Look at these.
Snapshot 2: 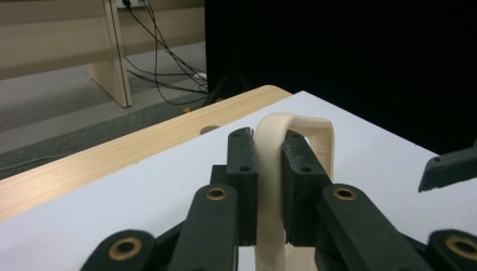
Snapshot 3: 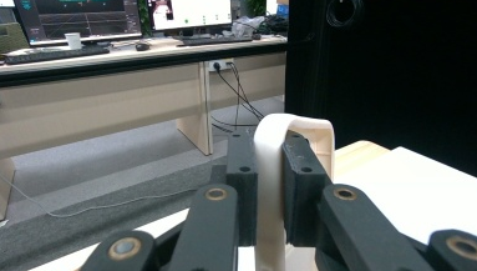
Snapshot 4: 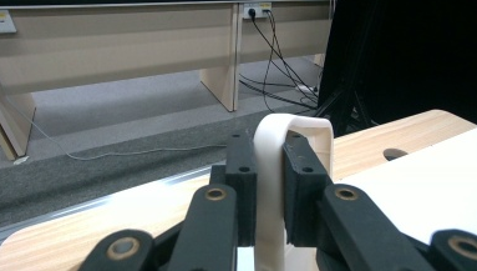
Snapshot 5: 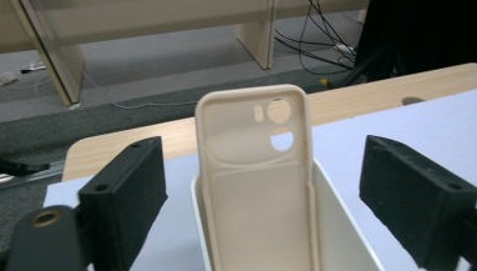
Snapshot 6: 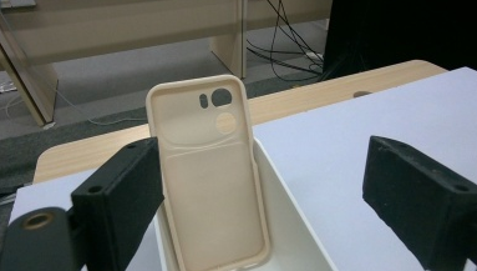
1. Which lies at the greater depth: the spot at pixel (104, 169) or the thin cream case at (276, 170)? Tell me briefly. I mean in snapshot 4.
The spot at pixel (104, 169) is further away.
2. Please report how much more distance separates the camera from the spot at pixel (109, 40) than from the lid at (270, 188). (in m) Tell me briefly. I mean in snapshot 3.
The spot at pixel (109, 40) is farther by 1.55 m.
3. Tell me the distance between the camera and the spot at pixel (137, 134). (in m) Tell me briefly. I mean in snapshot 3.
Looks like 2.27 m.
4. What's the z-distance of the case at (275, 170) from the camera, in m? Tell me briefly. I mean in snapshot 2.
0.09 m, roughly.
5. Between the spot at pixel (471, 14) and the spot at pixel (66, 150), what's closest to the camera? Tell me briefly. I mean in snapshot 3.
The spot at pixel (471, 14) is in front.
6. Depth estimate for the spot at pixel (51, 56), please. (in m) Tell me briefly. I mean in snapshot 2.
1.35 m or so.
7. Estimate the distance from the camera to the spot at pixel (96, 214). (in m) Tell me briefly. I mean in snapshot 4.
Its depth is about 0.34 m.
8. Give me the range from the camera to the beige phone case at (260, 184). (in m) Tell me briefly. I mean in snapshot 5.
0.21 m from the camera.
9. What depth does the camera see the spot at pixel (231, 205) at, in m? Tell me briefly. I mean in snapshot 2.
The depth is 0.07 m.
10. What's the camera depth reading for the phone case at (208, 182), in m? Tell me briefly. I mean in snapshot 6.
Around 0.23 m.
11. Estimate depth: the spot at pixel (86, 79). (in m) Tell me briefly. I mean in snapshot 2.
It's 2.02 m away.
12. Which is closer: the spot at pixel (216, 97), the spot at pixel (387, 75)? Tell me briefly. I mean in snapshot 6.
The spot at pixel (216, 97), it seems.
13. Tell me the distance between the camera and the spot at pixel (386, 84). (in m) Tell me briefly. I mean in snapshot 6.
It's 0.54 m away.
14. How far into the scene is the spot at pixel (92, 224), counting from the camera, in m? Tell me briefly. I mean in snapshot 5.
Estimated at 0.07 m.
